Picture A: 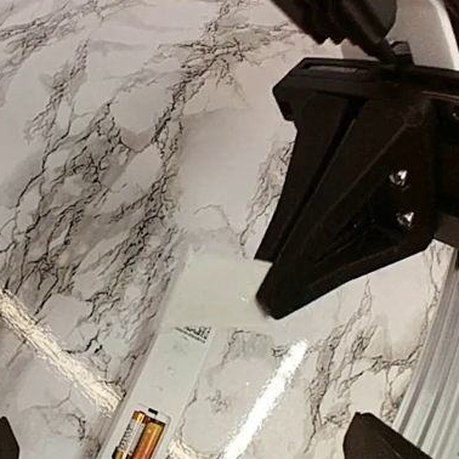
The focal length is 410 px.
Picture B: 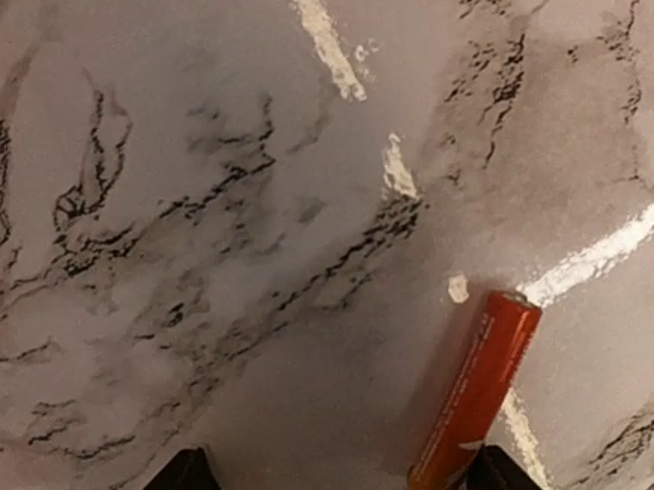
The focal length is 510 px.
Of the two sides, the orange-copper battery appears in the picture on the right.
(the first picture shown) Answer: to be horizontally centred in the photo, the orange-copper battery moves right.
